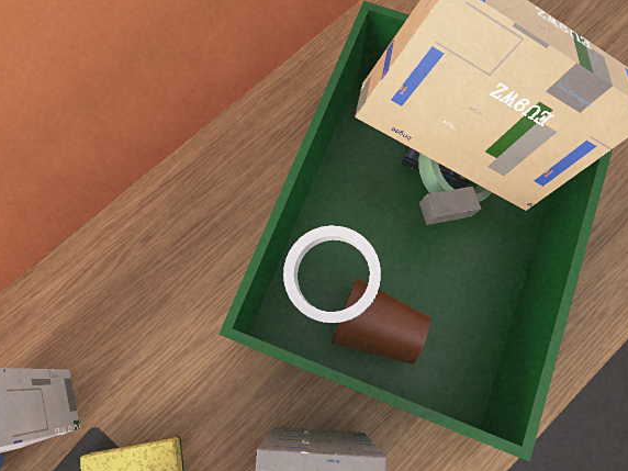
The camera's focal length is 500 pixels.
**How far away does the cup at (383, 327) sit from the point where this was shot?
a) 51.1 centimetres
b) 8.3 centimetres
c) 27.9 centimetres
d) 15.2 centimetres**
a

**Range to the box at (318, 470)?
a) 38.4 centimetres
b) 70.4 centimetres**
a

**Where along the depth axis is the spot at pixel (607, 70), counting from the camera?
a) 21.8 centimetres
b) 10.7 centimetres
c) 5.2 centimetres
d) 44.7 centimetres**
d

